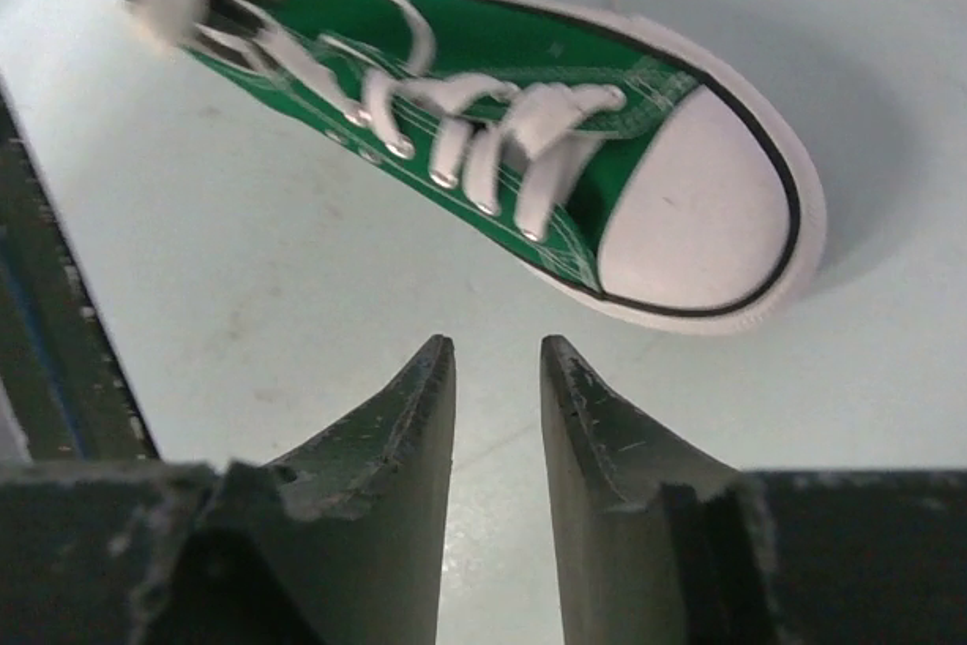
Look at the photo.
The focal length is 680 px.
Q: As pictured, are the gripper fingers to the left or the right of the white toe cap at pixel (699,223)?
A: Left.
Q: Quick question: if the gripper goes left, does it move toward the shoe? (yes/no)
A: No.
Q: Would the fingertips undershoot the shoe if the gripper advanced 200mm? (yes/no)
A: No.
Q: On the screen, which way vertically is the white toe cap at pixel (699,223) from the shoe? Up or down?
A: Down.
